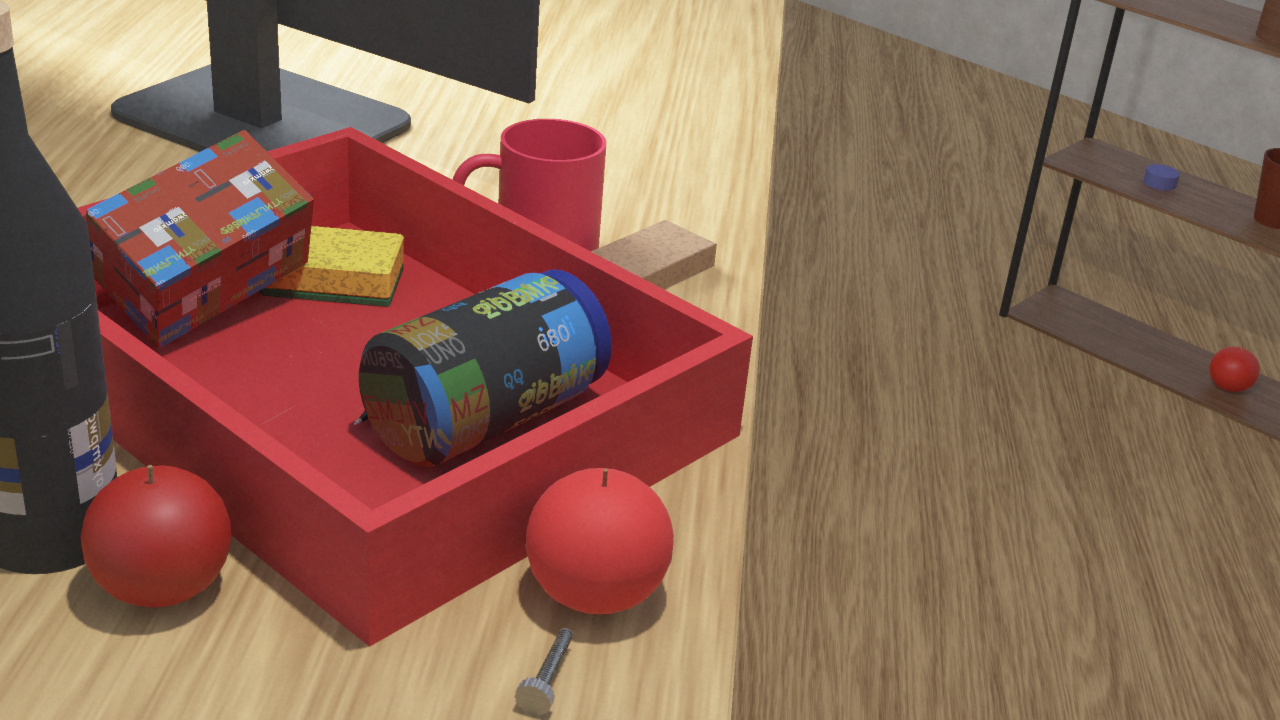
[request] Depth-wise, the jar at (x=483, y=365) or the surface at (x=74, y=340): which comes first?
[reply] the surface at (x=74, y=340)
[request] Estimate the real-world distance between the surface at (x=74, y=340) and the box at (x=661, y=253). I need it in m.
[reply] 0.494m
[request] How far do you reckon the sponge at (x=345, y=268) is from the jar at (x=483, y=365), in m?
[reply] 0.218m
[request] Q: distance between the surface at (x=393, y=610) and the surface at (x=417, y=504), in m?
[reply] 0.062m
[request] How much distance separates the camera from the box at (x=661, y=253), in m?
[reply] 1.170m
[request] Which is further off, the sponge at (x=345, y=268) or the surface at (x=287, y=135)?
[reply] the surface at (x=287, y=135)
